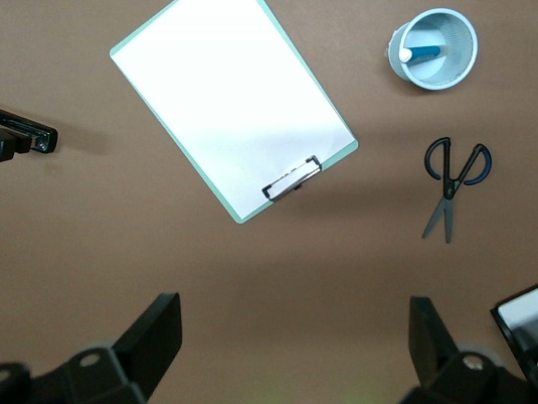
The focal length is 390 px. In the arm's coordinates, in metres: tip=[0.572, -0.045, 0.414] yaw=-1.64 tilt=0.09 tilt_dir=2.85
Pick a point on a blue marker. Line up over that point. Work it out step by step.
Blue marker: at (420, 53)
Where the gripper would land: (319, 148)
Gap right in the picture ≈ 0.129 m
Gap up in the picture ≈ 0.126 m
Picture right, in the arm's axes = (cos(yaw), sin(yaw)) = (cos(-1.64), sin(-1.64)) = (-0.069, -0.998)
Picture up, in the arm's axes = (-sin(yaw), cos(yaw)) = (0.998, -0.069)
Move = gap right × picture right + gap up × picture up = 0.129 × (-0.069, -0.998) + 0.126 × (0.998, -0.069) = (0.117, -0.137) m
Target = tip + move = (0.572, -0.045) + (0.117, -0.137) = (0.689, -0.182) m
Distance to move = √(0.117² + (-0.137)²) = 0.180 m
Lined up before moving (within 0.02 m)? 0.180 ≥ 0.02, so no
